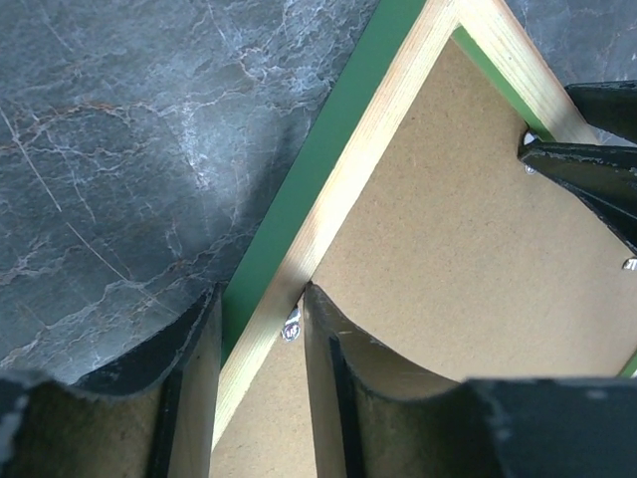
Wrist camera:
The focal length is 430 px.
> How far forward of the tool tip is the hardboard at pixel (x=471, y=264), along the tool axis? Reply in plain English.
Along the tool axis, the hardboard at pixel (x=471, y=264) sits beyond the tool tip by 0.039 metres.
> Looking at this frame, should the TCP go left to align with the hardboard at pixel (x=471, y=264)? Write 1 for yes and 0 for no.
0
